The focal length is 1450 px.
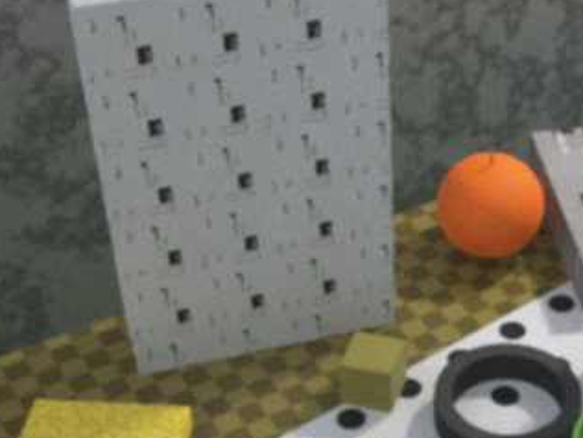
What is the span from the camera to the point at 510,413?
97.2 cm

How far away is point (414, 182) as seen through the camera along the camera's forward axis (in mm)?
1417

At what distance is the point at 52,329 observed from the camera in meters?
1.312

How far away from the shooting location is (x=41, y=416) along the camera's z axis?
3.166ft

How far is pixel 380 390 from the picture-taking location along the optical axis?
968 mm

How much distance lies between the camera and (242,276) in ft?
3.259

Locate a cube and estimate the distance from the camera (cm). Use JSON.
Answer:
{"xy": [373, 372], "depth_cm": 96.1}

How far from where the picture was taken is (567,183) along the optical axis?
1.106 meters

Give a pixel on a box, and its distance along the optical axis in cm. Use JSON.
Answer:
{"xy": [242, 137], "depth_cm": 92.8}
